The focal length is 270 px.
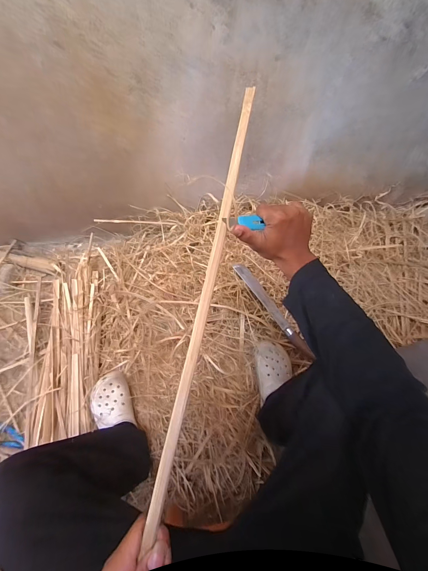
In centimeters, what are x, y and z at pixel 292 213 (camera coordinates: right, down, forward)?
(11.3, -10.4, 38.9)

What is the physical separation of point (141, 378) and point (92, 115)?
2.354 ft

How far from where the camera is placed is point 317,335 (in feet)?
1.314

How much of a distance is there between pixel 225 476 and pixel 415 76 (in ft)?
3.486

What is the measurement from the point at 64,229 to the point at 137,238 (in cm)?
29.1

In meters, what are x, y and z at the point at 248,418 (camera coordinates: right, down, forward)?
(0.099, 0.377, 0.769)

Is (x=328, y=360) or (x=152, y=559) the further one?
(x=328, y=360)

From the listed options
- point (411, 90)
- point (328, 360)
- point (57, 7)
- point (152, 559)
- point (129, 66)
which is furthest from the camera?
point (411, 90)

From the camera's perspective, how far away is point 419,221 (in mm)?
988

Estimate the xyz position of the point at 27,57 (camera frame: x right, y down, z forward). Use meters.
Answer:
(-0.359, -0.439, 0.522)

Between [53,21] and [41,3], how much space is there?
25mm

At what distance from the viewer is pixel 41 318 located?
932 millimetres

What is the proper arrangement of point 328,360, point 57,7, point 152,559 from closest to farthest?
1. point 152,559
2. point 328,360
3. point 57,7

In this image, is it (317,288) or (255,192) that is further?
(255,192)

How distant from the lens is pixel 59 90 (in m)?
0.581

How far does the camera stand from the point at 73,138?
69.4 cm

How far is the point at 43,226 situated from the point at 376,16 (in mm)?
1094

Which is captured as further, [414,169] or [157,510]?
[414,169]

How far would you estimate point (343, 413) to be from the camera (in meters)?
0.374

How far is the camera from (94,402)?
2.423 ft

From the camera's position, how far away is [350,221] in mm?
985

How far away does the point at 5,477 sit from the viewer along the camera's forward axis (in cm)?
37.0

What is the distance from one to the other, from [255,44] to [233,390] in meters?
0.804
